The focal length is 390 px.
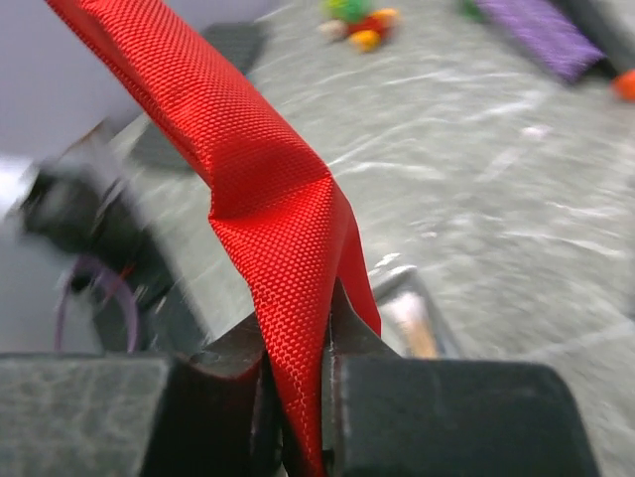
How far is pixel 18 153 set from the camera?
0.652 metres

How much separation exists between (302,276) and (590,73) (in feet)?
1.614

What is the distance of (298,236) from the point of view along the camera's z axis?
0.305 feet

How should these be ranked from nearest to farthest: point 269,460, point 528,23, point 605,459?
point 269,460 → point 605,459 → point 528,23

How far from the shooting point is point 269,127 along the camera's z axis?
98mm

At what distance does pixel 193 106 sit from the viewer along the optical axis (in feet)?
0.295

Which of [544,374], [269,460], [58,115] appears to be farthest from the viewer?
[58,115]

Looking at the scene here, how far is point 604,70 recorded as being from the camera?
0.413 metres

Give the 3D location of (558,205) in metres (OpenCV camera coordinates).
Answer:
(0.227, -0.031, 0.378)

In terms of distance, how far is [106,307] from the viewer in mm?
498

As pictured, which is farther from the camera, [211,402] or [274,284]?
[274,284]

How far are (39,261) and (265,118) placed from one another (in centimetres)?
64.2

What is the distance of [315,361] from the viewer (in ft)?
0.237

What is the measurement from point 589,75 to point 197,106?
19.31 inches

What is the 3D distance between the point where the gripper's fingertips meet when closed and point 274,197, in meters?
0.057

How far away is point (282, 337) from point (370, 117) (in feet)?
1.504

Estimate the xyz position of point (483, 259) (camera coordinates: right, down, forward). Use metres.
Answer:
(0.154, 0.022, 0.378)

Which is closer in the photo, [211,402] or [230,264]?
[211,402]

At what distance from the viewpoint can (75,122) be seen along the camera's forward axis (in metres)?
0.669

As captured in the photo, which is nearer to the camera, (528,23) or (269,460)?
(269,460)

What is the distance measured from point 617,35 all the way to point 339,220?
0.470 m

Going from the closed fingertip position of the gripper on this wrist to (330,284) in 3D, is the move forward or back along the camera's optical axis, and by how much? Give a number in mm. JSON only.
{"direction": "back", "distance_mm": 55}

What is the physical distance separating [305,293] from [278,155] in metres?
0.036

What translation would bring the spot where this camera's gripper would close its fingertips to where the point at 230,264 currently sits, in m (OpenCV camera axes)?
(-0.108, 0.015, 0.322)

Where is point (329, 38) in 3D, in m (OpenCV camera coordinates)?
(0.008, -0.305, 0.598)

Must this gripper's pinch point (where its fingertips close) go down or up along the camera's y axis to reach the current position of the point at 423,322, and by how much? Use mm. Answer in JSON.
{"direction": "down", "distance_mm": 58}

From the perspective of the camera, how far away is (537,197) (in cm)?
38.8
